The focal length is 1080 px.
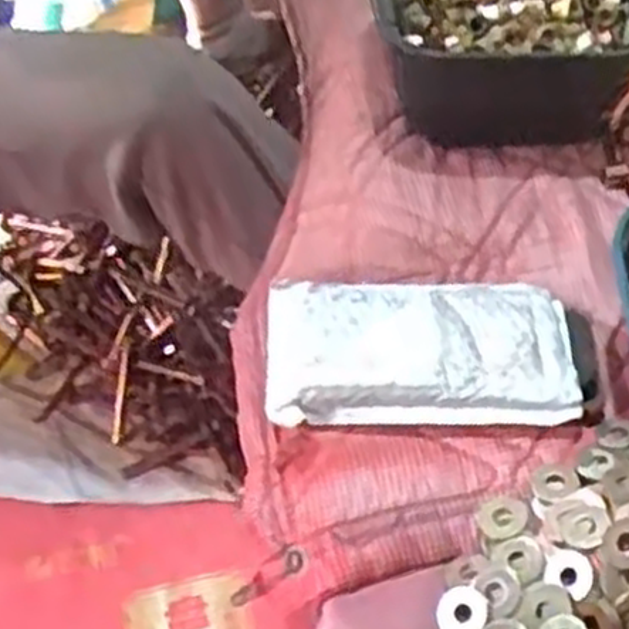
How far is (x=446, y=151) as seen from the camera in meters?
0.686

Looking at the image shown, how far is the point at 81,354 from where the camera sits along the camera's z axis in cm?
116.9

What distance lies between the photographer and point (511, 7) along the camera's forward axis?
683 millimetres

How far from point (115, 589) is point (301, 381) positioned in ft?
1.795

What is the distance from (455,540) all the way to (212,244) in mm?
421

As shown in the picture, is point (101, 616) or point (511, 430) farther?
point (101, 616)

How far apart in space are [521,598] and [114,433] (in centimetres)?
70.2

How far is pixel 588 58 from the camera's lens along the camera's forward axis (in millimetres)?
651

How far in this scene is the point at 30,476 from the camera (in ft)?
3.587

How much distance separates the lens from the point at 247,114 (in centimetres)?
84.1

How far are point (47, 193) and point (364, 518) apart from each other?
17.93 inches

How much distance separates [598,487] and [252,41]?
3.278ft

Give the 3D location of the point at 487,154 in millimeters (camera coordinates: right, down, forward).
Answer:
(111, -101, 697)

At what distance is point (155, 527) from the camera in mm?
1065

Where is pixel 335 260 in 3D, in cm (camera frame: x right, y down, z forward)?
(1.4, -3.1, 66.2)

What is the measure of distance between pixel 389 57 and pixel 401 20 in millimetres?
23

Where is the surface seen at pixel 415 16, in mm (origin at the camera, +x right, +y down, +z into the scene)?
(63, -179, 682)

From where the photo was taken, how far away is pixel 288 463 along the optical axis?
556 mm

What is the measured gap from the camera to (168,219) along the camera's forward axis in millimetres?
869
